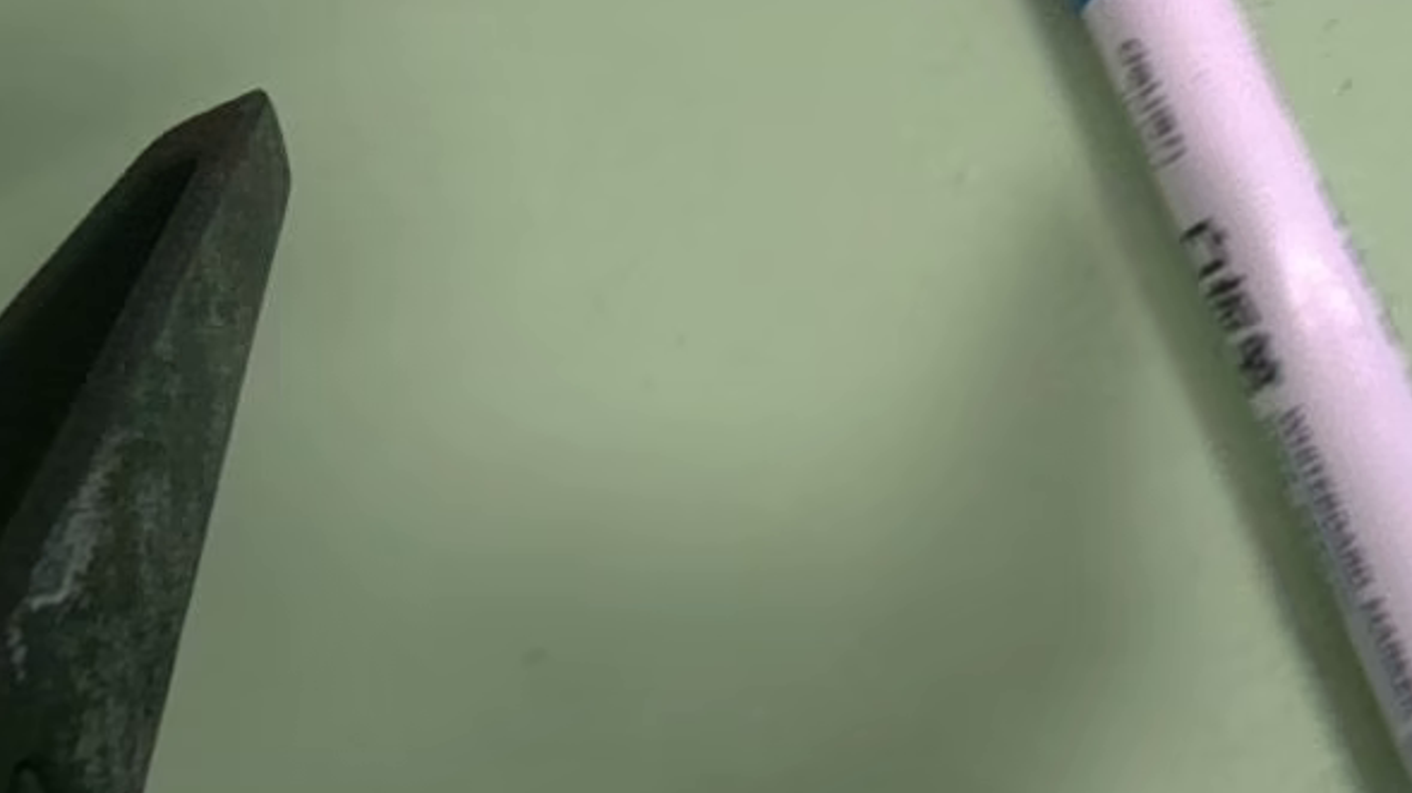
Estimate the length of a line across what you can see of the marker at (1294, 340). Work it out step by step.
Real size ≈ 1.5 cm
Edges: (1239, 367), (1377, 302)
Size in pixels = √((1377 − 1239)² + (367 − 302)²) = 153 px
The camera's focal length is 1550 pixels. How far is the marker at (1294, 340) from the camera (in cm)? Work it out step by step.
Distance = focal length × real size / size in pixels = 1550 × 1.5 / 153 = 15.2 cm
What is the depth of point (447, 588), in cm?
16.8
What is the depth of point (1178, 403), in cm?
16.8
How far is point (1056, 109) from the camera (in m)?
0.178
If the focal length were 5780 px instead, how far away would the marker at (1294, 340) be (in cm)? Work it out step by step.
Distance = focal length × real size / size in pixels = 5780 × 1.5 / 153 = 56.7 cm
